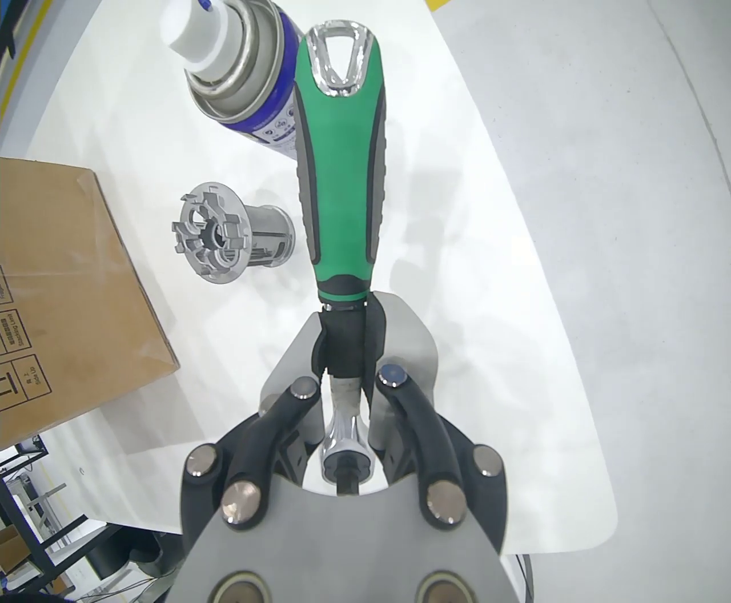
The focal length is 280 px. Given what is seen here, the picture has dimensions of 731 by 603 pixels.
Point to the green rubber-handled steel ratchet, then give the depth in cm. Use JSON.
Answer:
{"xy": [340, 170], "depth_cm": 8.3}

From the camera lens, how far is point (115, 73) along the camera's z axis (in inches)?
9.13

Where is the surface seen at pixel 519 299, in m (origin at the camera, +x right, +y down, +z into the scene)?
(0.093, -0.002, 0.160)

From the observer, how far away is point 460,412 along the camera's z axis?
188mm

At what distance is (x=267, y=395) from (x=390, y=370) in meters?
0.039

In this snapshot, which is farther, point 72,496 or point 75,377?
point 72,496

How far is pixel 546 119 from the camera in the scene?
58.5cm

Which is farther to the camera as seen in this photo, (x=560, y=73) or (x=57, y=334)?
(x=560, y=73)

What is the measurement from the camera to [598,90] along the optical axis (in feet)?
1.757

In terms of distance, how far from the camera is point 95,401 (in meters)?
0.220

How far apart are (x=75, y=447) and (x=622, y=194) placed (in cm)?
123.1

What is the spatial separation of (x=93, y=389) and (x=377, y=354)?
0.268 metres

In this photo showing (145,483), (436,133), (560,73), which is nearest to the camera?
(436,133)

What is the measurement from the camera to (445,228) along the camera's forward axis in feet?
0.545

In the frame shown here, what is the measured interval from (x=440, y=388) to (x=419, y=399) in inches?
4.79

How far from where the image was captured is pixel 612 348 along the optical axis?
62.2 centimetres

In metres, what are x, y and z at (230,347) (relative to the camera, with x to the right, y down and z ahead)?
(-0.123, 0.042, 0.258)

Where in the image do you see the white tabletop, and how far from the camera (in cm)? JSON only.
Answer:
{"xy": [484, 257], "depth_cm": 16.2}

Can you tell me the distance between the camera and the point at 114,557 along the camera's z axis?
3.486 feet
